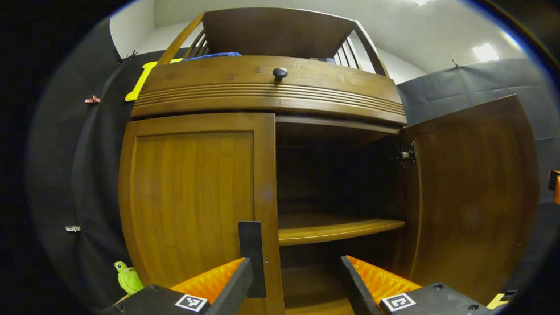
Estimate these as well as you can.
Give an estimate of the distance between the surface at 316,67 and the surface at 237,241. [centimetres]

39.3 cm.

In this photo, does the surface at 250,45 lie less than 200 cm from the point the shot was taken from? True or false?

True.

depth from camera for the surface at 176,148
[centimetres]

26.0 cm.

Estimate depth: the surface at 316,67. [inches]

13.2 in.

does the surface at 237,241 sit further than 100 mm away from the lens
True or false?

True.

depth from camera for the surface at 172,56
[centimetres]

36.1 cm.

